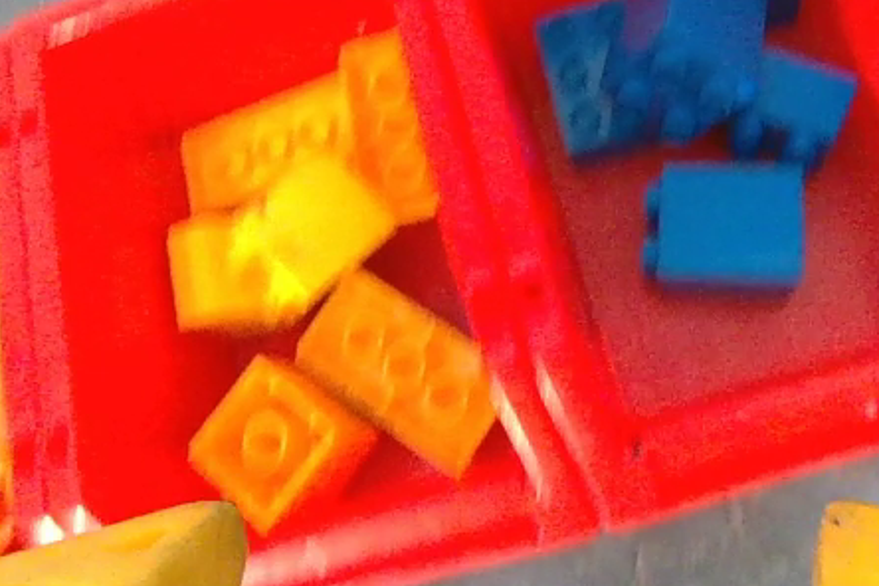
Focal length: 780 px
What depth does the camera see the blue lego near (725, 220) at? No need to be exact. Depth: 21 cm.
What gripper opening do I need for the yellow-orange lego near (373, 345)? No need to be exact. It measures about 3 cm.
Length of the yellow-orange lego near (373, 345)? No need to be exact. 6 cm, roughly.
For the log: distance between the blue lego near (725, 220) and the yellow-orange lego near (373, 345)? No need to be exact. They're about 11 cm apart.
